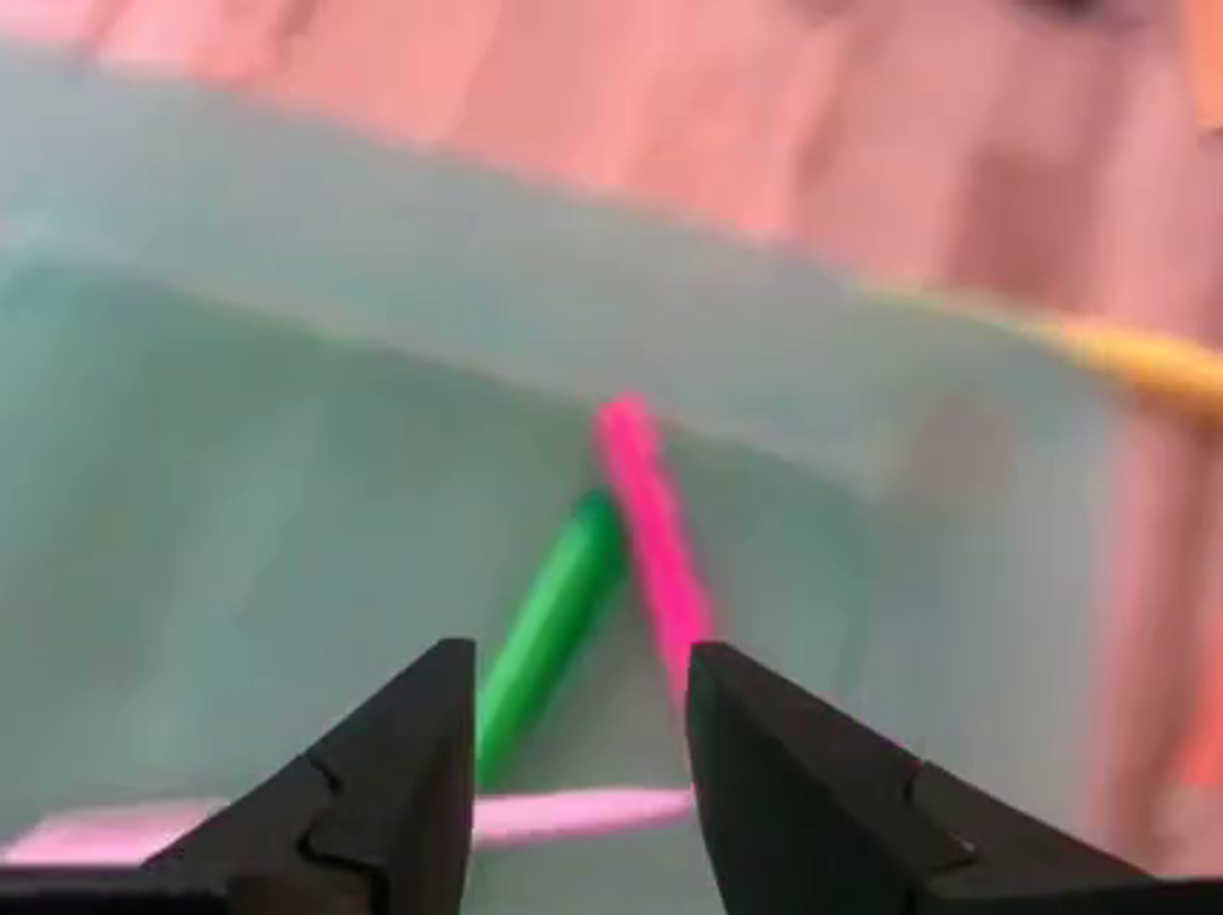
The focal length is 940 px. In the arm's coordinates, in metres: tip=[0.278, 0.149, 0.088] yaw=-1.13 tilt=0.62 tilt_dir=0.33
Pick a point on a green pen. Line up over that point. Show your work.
Green pen: pixel (579, 574)
Spot straight below the gripper: (526, 731)
Gap right in the image ≈ 0.012 m
Gap up in the image ≈ 0.034 m
Image right, in the arm's axes = (cos(yaw), sin(yaw)) = (cos(-1.13), sin(-1.13)) = (0.427, -0.904)
Image up, in the arm's axes = (-sin(yaw), cos(yaw)) = (0.904, 0.427)
Move = gap right × image right + gap up × image up = 0.012 × (0.427, -0.904) + 0.034 × (0.904, 0.427) = (0.036, 0.004) m
New position = tip + move = (0.278, 0.149) + (0.036, 0.004) = (0.314, 0.153) m
Length of the move = √(0.036² + 0.004²) = 0.036 m
Lined up before moving (within 0.02 m)? 0.036 ≥ 0.02, so no
